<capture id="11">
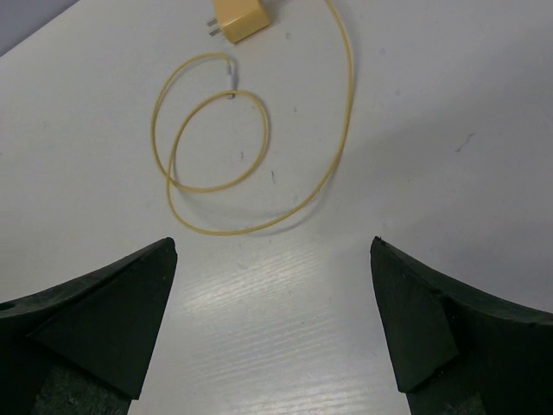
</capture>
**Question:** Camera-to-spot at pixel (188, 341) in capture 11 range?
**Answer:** Approximately 0.296 meters.

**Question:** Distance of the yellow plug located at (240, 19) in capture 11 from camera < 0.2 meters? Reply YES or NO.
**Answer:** NO.

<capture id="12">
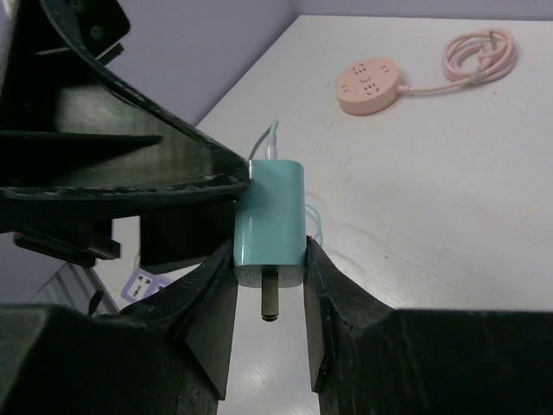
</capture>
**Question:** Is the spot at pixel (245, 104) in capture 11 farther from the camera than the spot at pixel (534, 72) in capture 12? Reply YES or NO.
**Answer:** NO.

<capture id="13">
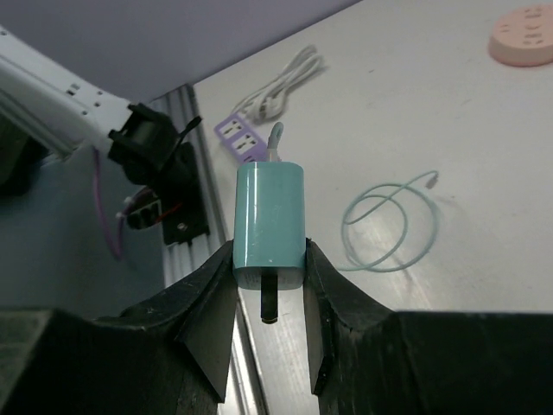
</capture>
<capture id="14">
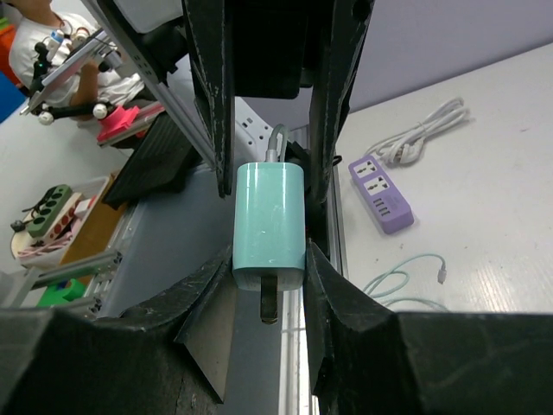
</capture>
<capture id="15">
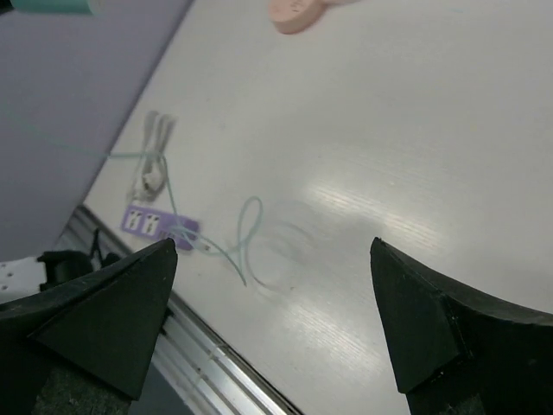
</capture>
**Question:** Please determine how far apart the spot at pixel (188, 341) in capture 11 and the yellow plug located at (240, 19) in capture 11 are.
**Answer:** Approximately 0.291 meters.

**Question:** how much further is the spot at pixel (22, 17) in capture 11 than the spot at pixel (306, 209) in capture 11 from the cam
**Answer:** Approximately 0.152 meters.

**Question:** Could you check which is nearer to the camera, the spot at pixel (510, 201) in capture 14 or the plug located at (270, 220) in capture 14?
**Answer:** The plug located at (270, 220) in capture 14.

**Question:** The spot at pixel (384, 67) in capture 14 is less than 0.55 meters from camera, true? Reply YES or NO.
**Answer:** NO.

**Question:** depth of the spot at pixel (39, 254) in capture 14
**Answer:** Approximately 1.109 meters.

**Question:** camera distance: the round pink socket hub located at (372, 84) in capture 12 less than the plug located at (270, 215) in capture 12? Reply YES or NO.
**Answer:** NO.

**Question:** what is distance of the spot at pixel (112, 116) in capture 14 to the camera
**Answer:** Approximately 1.341 meters.

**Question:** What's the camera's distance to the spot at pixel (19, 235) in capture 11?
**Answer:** Approximately 0.395 meters.

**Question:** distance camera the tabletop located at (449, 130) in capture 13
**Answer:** Approximately 0.456 meters.

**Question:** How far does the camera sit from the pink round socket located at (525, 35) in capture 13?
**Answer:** Approximately 0.466 meters.

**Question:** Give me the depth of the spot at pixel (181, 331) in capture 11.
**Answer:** Approximately 0.300 meters.

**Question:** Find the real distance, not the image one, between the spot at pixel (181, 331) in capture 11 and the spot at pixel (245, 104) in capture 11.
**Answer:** Approximately 0.214 meters.

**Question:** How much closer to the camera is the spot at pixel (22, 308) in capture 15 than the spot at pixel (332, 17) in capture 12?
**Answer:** 0.645 meters.

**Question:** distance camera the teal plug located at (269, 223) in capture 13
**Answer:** Approximately 0.122 meters.

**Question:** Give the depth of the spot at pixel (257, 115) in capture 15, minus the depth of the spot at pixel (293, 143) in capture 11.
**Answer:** 0.259 meters.

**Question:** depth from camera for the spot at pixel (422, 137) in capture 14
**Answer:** Approximately 0.605 meters.

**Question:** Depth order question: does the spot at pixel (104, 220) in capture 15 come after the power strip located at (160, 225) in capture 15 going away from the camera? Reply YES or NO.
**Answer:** YES.

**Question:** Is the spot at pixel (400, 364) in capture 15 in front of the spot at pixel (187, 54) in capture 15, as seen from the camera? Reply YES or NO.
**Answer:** YES.

